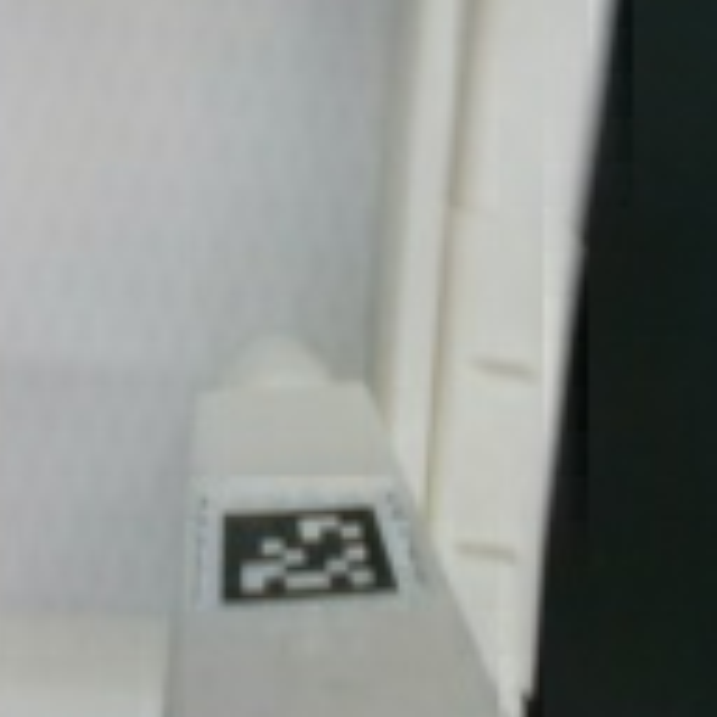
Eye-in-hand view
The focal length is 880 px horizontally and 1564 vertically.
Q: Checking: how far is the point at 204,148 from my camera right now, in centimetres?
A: 17.9 centimetres
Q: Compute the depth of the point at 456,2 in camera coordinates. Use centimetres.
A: 15.9 centimetres
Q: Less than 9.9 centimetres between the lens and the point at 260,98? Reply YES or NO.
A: NO
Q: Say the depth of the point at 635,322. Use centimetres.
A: 19.8 centimetres
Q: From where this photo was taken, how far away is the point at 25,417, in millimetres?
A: 178 millimetres
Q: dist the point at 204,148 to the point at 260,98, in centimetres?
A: 1.3 centimetres
